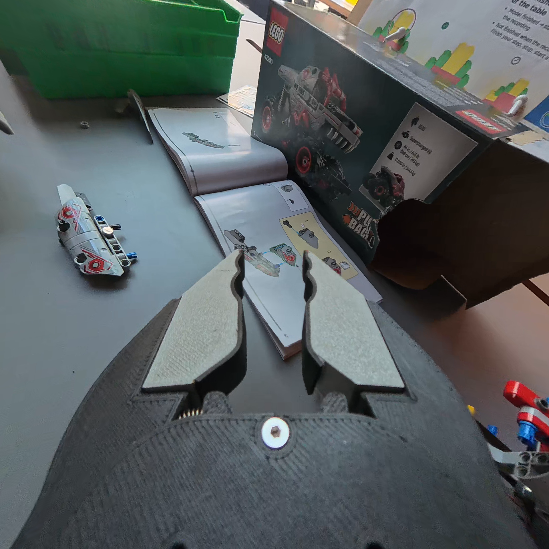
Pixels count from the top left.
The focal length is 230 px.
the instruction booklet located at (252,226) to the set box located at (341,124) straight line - 5 inches
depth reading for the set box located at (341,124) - 9 inches
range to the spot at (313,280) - 4 inches
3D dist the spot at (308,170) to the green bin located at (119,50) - 11 inches
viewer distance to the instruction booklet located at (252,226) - 10 inches
